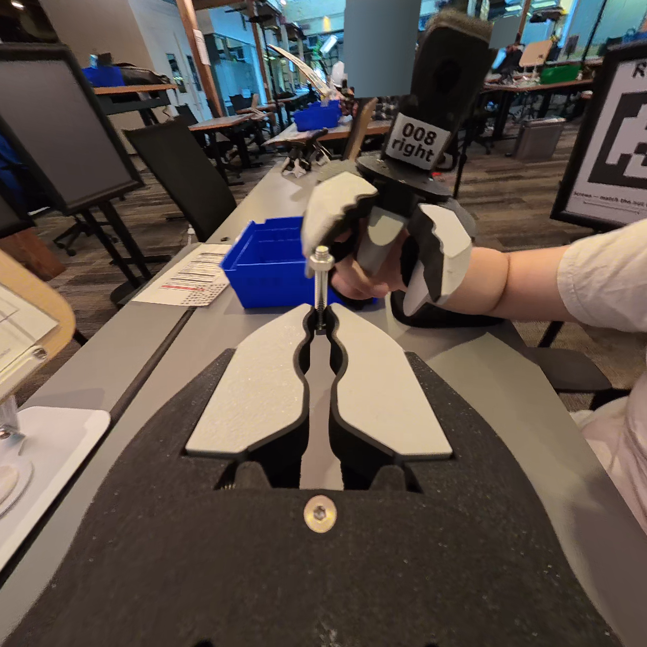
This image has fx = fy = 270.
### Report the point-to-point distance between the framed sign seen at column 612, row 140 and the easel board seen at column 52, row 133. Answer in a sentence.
The Euclidean distance from the framed sign seen at column 612, row 140 to the easel board seen at column 52, row 133 measures 120.7 centimeters.

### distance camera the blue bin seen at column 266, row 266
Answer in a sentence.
The range from the camera to the blue bin seen at column 266, row 266 is 45.7 centimeters.

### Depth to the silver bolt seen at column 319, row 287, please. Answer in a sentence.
In this image, the depth of the silver bolt seen at column 319, row 287 is roughly 12.4 centimeters.

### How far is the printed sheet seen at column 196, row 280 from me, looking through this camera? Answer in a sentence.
The printed sheet seen at column 196, row 280 has a depth from the camera of 64.5 centimeters.

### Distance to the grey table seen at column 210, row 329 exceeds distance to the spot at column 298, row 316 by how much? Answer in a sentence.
With the spot at column 298, row 316 set to zero depth, the grey table seen at column 210, row 329 sits at 38.9 centimeters.

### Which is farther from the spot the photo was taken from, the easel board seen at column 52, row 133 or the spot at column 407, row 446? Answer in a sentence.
Comparing the easel board seen at column 52, row 133 with the spot at column 407, row 446, the object at greater depth is the easel board seen at column 52, row 133.

